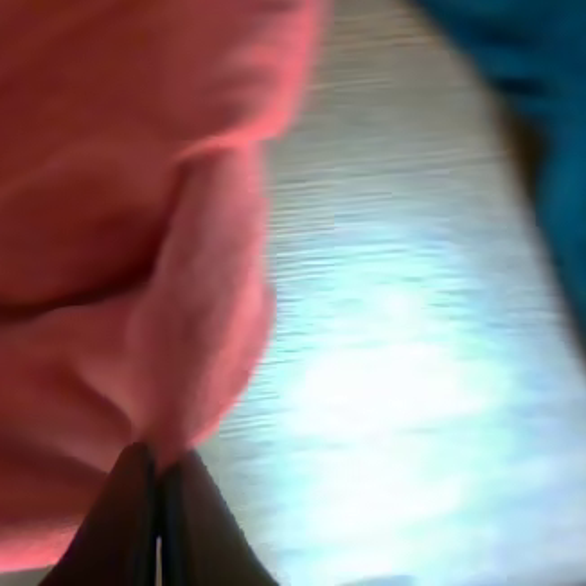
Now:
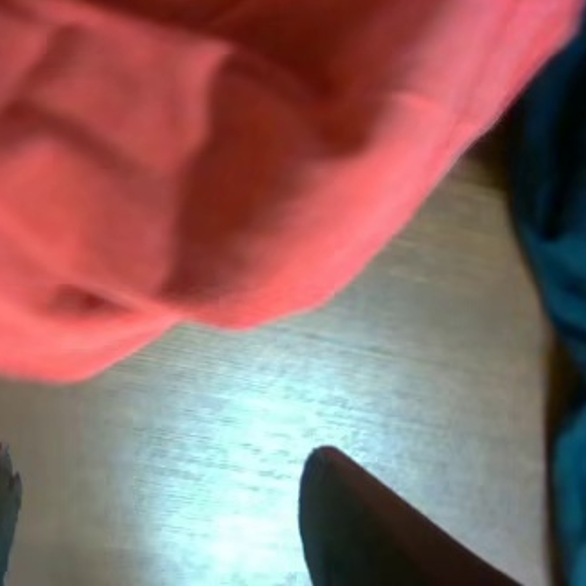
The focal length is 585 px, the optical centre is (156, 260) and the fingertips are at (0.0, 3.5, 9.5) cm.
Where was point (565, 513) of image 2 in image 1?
[573, 288]
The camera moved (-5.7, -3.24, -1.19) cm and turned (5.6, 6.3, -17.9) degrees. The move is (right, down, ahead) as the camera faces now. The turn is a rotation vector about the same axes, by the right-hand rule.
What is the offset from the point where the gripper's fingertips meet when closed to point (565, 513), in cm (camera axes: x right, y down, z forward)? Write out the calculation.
Same point in image 1: (573, 288)
Lens distortion: small
With the camera's turn undone = (573, 288) rotated by (-5.6, -6.3, 17.9) degrees = (455, 453)
Parallax in x = 455 - 565 = -110 px
Pixels from centre = 455 - 156 = 299 px
Depth = (focal length * move right - pixels from centre * move ahead) / parallax = (585 * (-5.7) - 299 * (-1.19)) / (-110) = (-3334.5 - (-355.81)) / (-110) = -2978.69 / (-110) = 27.1 cm
Right of the camera ≈ 19.2 cm
Down from the camera ≈ 11.8 cm
Offset = (right, down, depth) - fingertips = (19.2, 11.8, 27.1) - (0.0, 3.5, 9.5) = (19.2, 8.3, 17.6) cm
Would closing now pinch that exact spot? no
